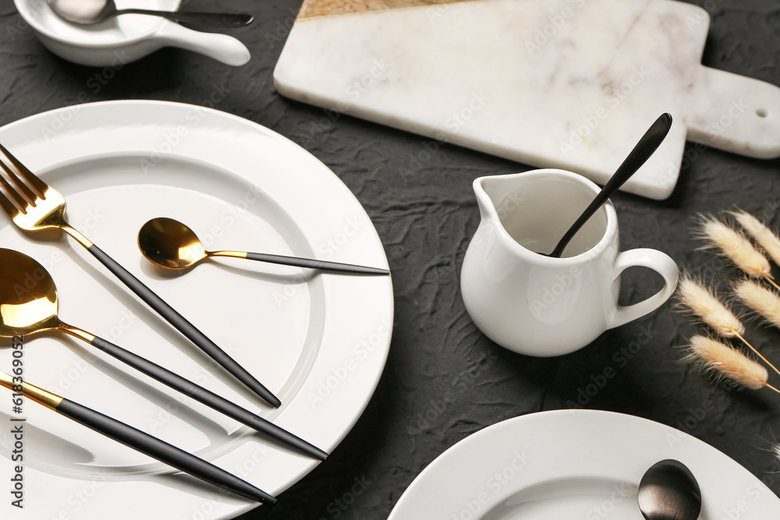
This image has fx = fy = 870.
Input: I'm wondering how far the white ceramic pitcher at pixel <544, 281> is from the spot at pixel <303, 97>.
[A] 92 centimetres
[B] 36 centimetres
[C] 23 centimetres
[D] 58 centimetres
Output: [C]
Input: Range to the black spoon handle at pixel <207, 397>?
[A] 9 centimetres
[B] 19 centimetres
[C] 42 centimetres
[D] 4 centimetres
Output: [C]
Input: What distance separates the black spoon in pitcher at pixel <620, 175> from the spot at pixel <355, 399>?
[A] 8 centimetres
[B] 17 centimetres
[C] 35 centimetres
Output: [B]
